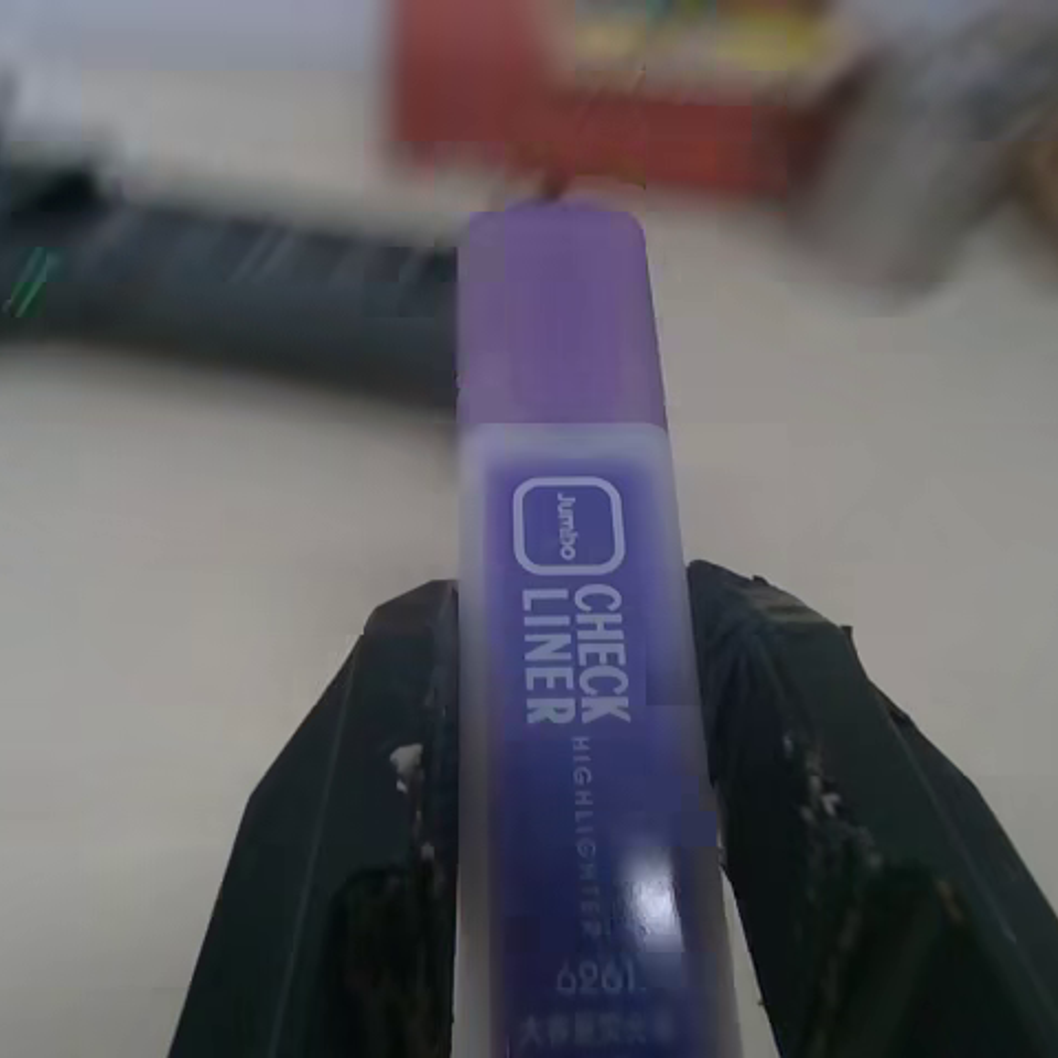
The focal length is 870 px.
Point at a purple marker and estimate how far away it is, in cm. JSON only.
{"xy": [589, 860], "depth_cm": 7.6}
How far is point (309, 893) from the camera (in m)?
0.06
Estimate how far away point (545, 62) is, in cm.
34.6
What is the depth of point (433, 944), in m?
0.06
